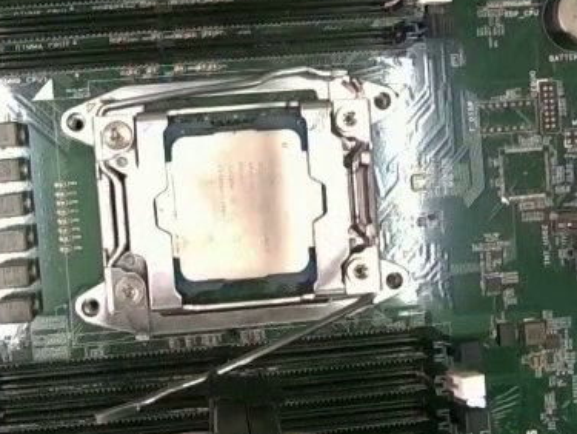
The segment joining the cpu at x=236, y=202 and the green motherboard at x=546, y=162 has a length of 103 mm.
The thin metal retention lever at x=257, y=354 and the point at x=290, y=94 are 80 mm apart.
As the crow flies, the point at x=379, y=168 to the point at x=182, y=125 is 63 mm.
The green motherboard at x=546, y=162 has a depth from the camera of 207 mm.
From where the picture was taken, the cpu at x=236, y=202 is about 181 mm away.
The point at x=13, y=288 and the point at x=537, y=86 are 177 mm apart.
